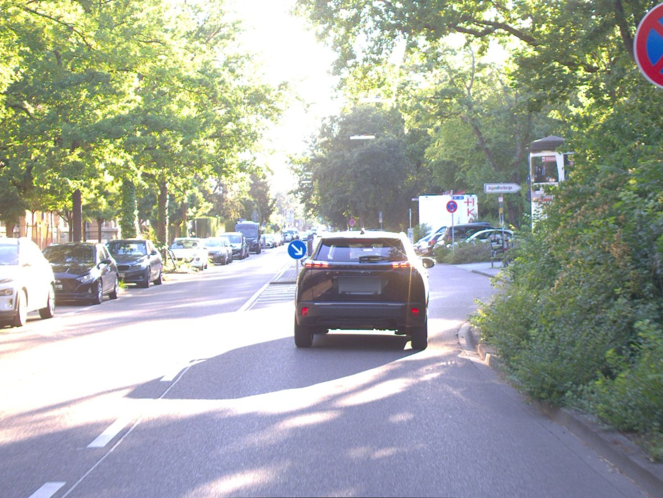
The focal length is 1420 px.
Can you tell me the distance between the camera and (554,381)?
464 inches

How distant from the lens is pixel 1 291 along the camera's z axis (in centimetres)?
2420

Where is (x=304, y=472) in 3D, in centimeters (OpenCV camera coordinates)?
(-17, 141, 902)

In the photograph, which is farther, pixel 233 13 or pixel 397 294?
pixel 233 13

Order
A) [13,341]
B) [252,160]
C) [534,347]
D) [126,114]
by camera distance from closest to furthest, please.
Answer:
[534,347] → [13,341] → [126,114] → [252,160]

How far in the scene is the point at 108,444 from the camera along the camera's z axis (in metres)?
10.2

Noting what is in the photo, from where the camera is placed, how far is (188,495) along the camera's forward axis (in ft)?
27.1

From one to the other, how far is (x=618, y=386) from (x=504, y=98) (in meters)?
53.9

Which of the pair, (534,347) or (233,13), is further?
(233,13)

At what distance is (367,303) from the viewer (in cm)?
1773

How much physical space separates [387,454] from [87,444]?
2156mm

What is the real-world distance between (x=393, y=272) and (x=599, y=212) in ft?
10.9

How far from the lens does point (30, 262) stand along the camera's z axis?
25.3 meters

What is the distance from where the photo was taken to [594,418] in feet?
34.6

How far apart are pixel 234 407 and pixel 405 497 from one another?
4.36 m

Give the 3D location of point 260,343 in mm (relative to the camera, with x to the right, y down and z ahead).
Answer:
(-952, 1262, 19028)

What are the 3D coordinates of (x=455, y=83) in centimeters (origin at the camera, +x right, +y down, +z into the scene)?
(693, -921, 7968)

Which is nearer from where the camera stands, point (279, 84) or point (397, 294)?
point (397, 294)

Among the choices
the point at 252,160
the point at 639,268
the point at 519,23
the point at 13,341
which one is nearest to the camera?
the point at 639,268

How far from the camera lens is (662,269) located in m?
12.6

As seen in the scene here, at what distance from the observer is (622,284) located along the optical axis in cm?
1321

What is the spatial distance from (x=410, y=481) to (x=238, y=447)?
171cm

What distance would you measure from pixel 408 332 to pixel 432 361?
1.52 meters
